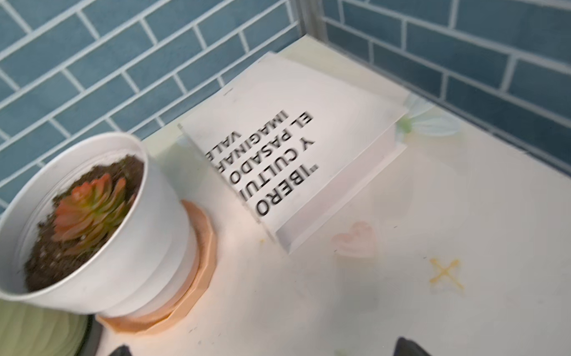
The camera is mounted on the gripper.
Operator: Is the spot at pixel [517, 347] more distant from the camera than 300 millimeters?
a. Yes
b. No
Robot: b
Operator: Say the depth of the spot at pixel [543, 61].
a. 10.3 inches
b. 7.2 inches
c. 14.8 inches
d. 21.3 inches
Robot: a
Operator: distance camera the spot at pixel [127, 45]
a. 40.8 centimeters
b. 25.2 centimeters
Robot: a
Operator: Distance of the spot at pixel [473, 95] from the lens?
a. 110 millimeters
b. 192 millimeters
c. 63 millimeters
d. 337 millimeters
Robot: d
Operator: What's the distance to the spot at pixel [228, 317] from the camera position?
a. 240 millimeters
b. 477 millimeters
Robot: a
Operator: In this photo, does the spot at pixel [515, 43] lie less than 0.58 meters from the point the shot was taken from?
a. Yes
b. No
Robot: a
